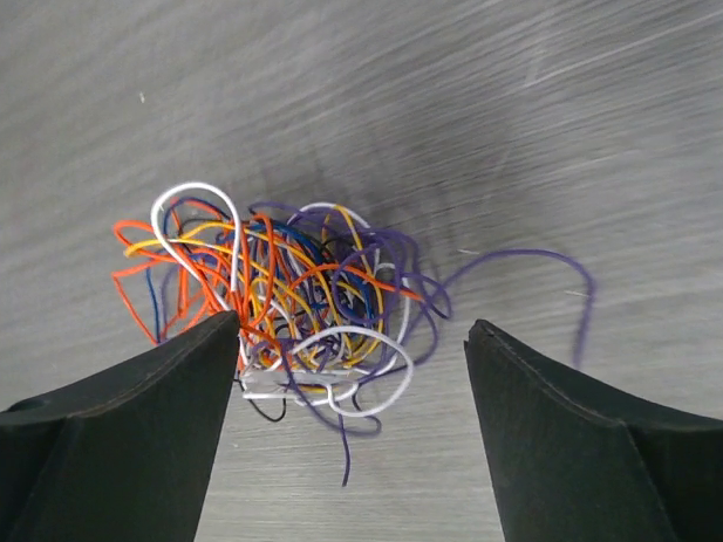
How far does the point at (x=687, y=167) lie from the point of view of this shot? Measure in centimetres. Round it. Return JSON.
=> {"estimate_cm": 16}
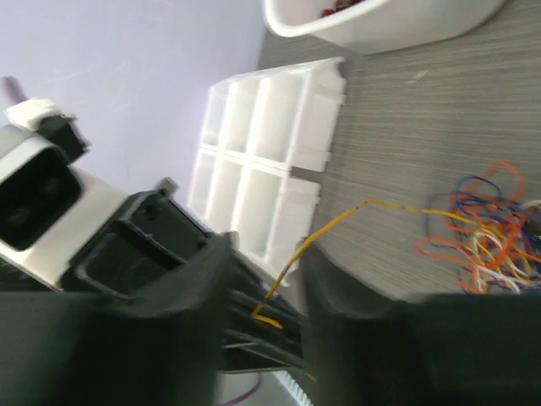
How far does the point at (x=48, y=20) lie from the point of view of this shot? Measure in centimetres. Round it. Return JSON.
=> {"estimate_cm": 59}
